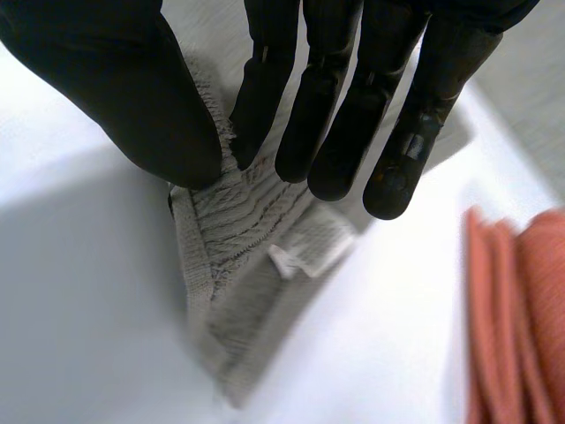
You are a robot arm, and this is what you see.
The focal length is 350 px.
In three-dimensional space, how far apart are the surface at (460,193) and the surface at (70,194)?
(A) 12.4 inches
(B) 23.3 inches
(A)
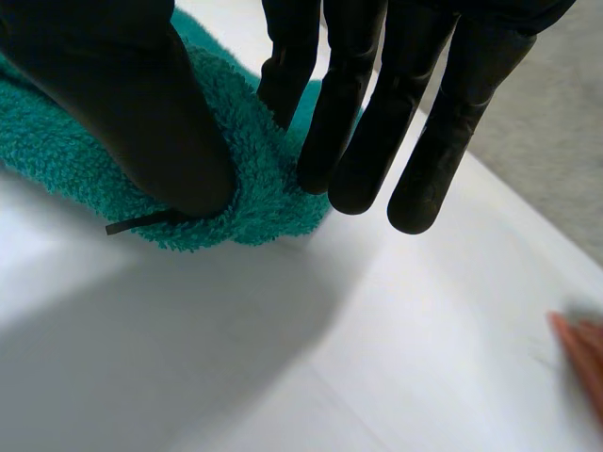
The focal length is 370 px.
In three-dimensional space, how far apart are the surface at (581,199) and the surface at (578,371)?
(A) 9.8 inches
(B) 22.5 inches
(C) 6.4 inches
(D) 14.8 inches
(D)
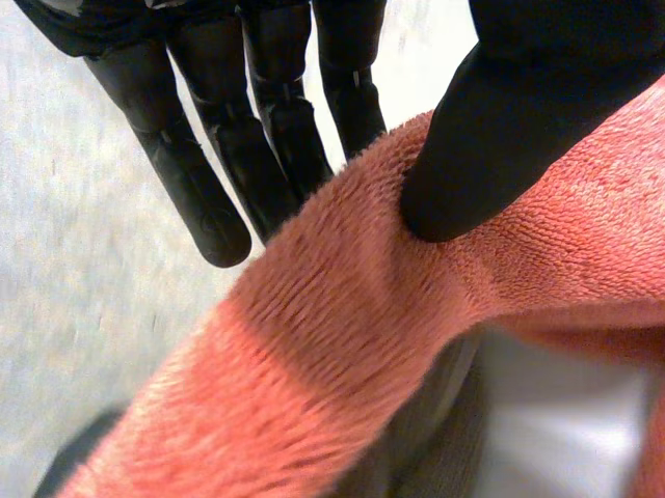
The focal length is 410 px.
In three-dimensional space, how far apart are the surface at (112,198) and the surface at (82,418)?
(A) 5.3 inches
(B) 11.3 inches
(B)
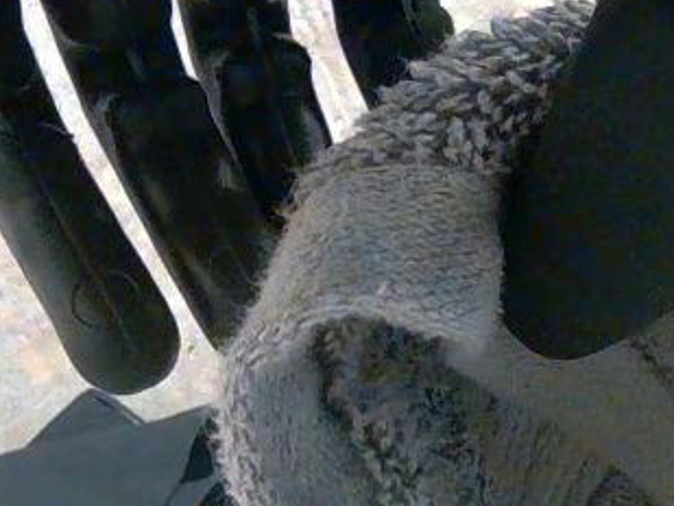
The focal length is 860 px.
In three-dimensional space, how far apart are the surface at (35,494) and the surface at (145,448)?
(A) 2.5 inches
(B) 1.4 inches
(A)
